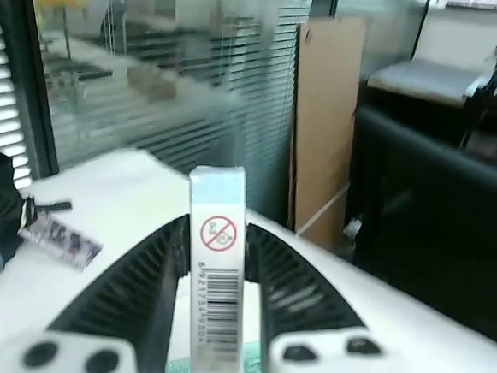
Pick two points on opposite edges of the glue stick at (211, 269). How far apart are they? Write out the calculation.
Real size ~ 1.8 cm
Opposite edges: (191, 269), (244, 269)
Size in pixels = 244 - 191 = 53 px
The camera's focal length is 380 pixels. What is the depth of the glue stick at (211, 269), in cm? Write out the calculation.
Distance from the camera = focal length * real size / size in pixels = 380 * 1.8 / 53 = 12.9 cm
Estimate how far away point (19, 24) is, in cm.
60.7
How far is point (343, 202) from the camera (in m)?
1.846
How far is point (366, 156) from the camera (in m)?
0.630
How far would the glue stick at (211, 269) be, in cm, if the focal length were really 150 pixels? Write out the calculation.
Distance from the camera = focal length * real size / size in pixels = 150 * 1.8 / 53 = 5.1 cm
